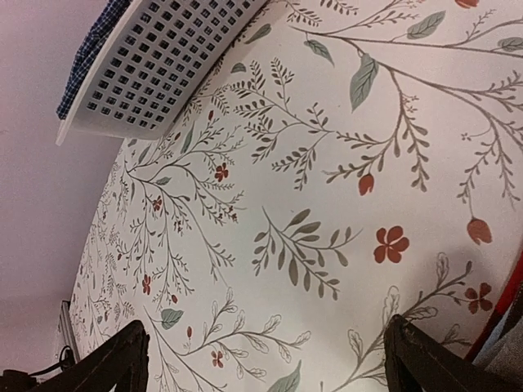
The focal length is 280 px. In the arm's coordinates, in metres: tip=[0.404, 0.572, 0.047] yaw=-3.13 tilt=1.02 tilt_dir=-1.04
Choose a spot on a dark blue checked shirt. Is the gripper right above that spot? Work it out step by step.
Dark blue checked shirt: at (86, 51)
Spot straight below the gripper: (316, 327)
Error right in the image ~ -0.106 m
Error up in the image ~ 0.180 m
Image right, in the arm's axes = (cos(yaw), sin(yaw)) = (cos(-3.13), sin(-3.13)) = (-1.000, -0.012)
Image up, in the arm's axes = (-sin(yaw), cos(yaw)) = (0.012, -1.000)
Move = error right * image right + error up * image up = -0.106 * (-1.000, -0.012) + 0.180 * (0.012, -1.000) = (0.108, -0.179) m
New position = tip + move = (0.404, 0.572) + (0.108, -0.179) = (0.512, 0.393) m
Distance to move = sqrt(0.108**2 + (-0.179)**2) = 0.209 m
Lined up (within 0.02 m)? 0.209 >= 0.02, so no
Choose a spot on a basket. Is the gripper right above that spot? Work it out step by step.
Basket: at (164, 45)
Spot straight below the gripper: (316, 327)
Error right in the image ~ -0.081 m
Error up in the image ~ 0.205 m
Image right, in the arm's axes = (cos(yaw), sin(yaw)) = (cos(-3.13), sin(-3.13)) = (-1.000, -0.012)
Image up, in the arm's axes = (-sin(yaw), cos(yaw)) = (0.012, -1.000)
Move = error right * image right + error up * image up = -0.081 * (-1.000, -0.012) + 0.205 * (0.012, -1.000) = (0.083, -0.204) m
New position = tip + move = (0.404, 0.572) + (0.083, -0.204) = (0.487, 0.368) m
Distance to move = sqrt(0.083**2 + (-0.204)**2) = 0.220 m
Lined up (within 0.02 m)? 0.220 >= 0.02, so no
